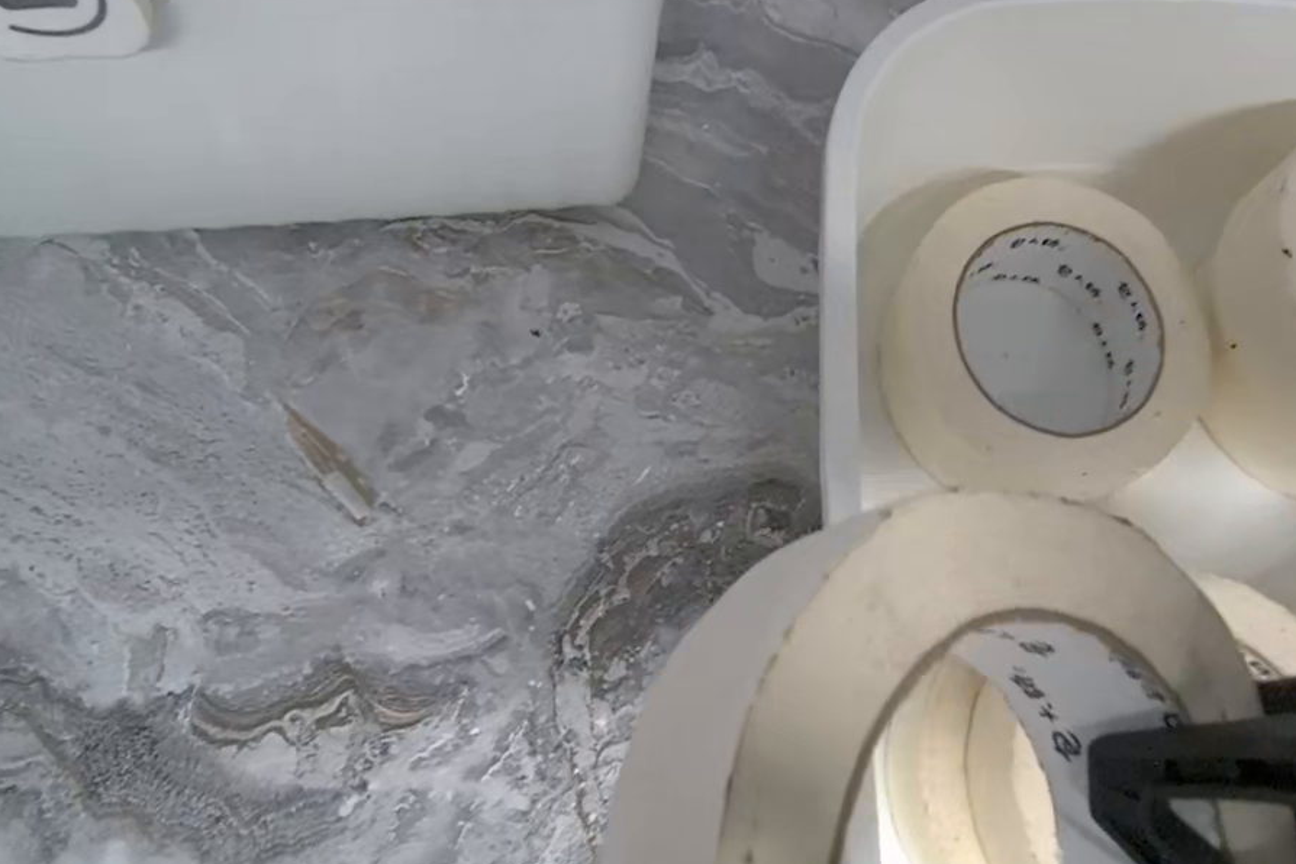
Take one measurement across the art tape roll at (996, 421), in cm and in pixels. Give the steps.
True size ~ 12.2 cm
Edges: (888, 322), (1210, 351)
Size in the image = sqrt((1210 - 888)**2 + (351 - 322)**2) = 323 px
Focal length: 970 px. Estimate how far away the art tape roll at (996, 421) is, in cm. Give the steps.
Depth = focal length * true size / size in the image = 970 * 12.2 / 323 = 36.6 cm
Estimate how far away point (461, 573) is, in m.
0.341
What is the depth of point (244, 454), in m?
0.341
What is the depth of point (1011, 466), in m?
0.339
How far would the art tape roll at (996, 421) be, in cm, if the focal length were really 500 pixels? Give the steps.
Depth = focal length * true size / size in the image = 500 * 12.2 / 323 = 18.9 cm
